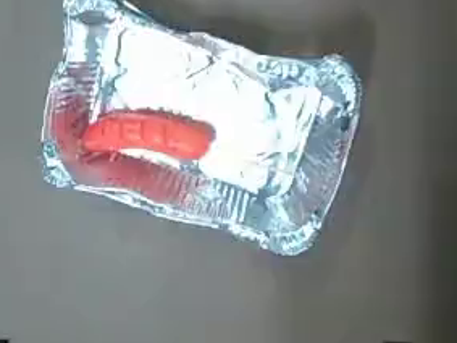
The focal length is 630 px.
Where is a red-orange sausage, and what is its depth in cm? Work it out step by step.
Location: (139, 136)
Opposite edges: (87, 128), (214, 140)
Apparent size = sqrt((214 - 87)**2 + (140 - 128)**2) = 128 px
Actual size ~ 10.2 cm
Depth = focal length * actual size / apparent size = 630 * 10.2 / 128 = 50.2 cm
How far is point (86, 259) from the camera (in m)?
0.546
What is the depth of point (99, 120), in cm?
50.0
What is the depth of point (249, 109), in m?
0.482
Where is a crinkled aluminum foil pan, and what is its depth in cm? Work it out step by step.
Location: (262, 101)
Opposite edges: (50, 79), (345, 165)
Apparent size = sqrt((345 - 50)**2 + (165 - 79)**2) = 307 px
Actual size ~ 23.1 cm
Depth = focal length * actual size / apparent size = 630 * 23.1 / 307 = 47.4 cm
